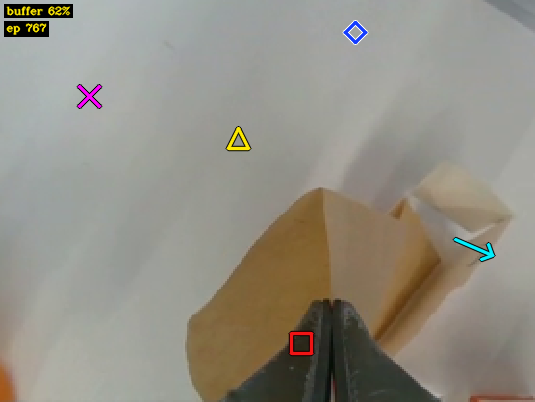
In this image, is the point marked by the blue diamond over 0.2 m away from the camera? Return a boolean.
true
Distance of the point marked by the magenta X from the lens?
roughly 0.457 m
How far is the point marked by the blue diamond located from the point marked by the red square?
roughly 0.403 m
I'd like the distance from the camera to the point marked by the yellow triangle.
roughly 0.450 m
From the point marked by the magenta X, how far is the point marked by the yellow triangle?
roughly 0.119 m
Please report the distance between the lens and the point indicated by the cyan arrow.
roughly 0.429 m
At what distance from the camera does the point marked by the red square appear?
roughly 0.106 m
